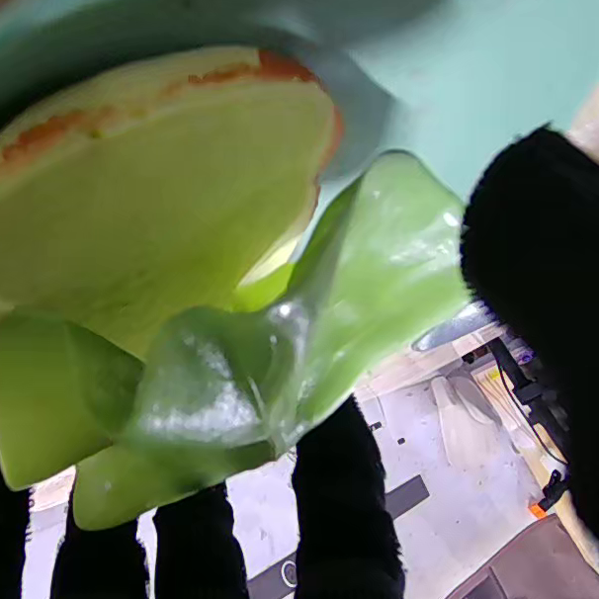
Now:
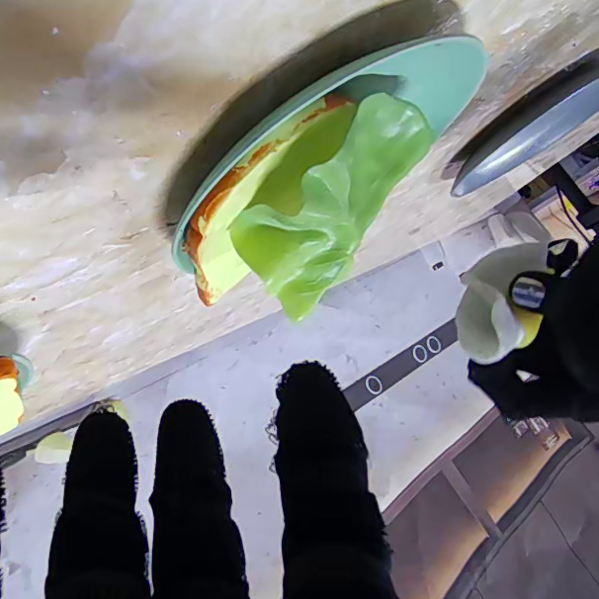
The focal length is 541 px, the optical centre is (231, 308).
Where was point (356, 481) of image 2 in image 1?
on the gripper
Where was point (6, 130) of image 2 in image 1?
out of view
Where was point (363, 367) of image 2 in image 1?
[277, 549]
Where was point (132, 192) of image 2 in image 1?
out of view
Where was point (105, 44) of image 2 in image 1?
out of view
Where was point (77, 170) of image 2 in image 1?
out of view
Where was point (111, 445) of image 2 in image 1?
on the gripper
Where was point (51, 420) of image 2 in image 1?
out of view
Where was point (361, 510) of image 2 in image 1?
on the gripper
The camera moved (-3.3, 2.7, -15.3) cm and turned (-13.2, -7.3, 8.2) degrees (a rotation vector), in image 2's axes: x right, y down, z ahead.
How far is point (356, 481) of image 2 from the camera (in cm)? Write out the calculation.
Same point in image 1: it moves with the camera, so can't triangulate
Depth by eye ~ 10.0 cm
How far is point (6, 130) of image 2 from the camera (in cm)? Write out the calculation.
Same point in image 1: out of view, so can't triangulate
Depth by eye ~ 16.5 cm
